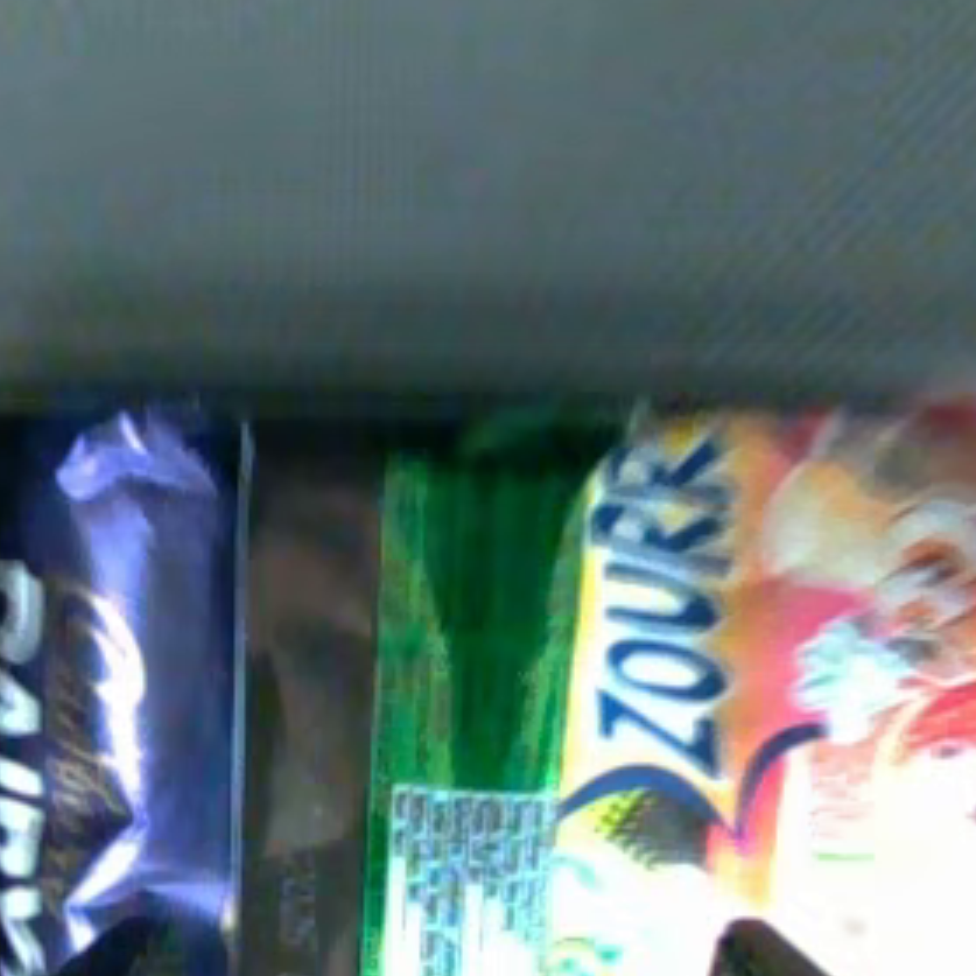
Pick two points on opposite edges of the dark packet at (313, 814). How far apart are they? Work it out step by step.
True size ≈ 1.1 cm
Endpoints: (248, 812), (366, 817)
Size in the image = √((366 - 248)² + (817 - 812)²) = 118 px
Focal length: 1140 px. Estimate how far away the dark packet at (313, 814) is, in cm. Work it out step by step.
Depth = focal length × true size / size in the image = 1140 × 1.1 / 118 = 10.6 cm
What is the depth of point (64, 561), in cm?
9.9
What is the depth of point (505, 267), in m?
0.066
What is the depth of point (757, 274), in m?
0.067
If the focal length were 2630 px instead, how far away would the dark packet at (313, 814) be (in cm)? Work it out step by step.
Depth = focal length × true size / size in the image = 2630 × 1.1 / 118 = 24.5 cm
